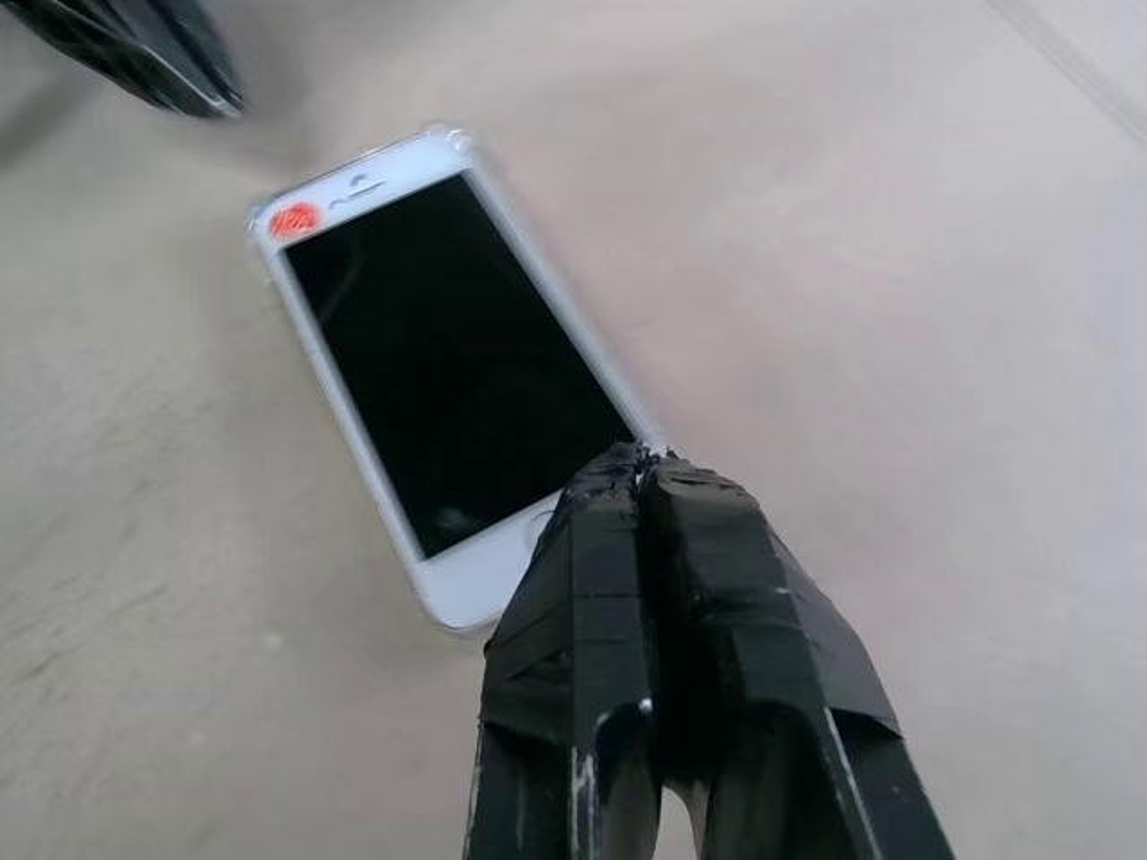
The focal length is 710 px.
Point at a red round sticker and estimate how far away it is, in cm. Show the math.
Pixel: (296, 219)
Endpoints: (270, 228), (318, 212)
Size in pixels = sqrt((318 - 270)**2 + (228 - 212)**2) = 51 px
Physical size ~ 1.2 cm
Depth = focal length * physical size / size in pixels = 710 * 1.2 / 51 = 16.7 cm
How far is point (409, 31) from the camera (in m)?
0.179
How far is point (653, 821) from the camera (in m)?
0.062
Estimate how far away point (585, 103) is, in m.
0.169
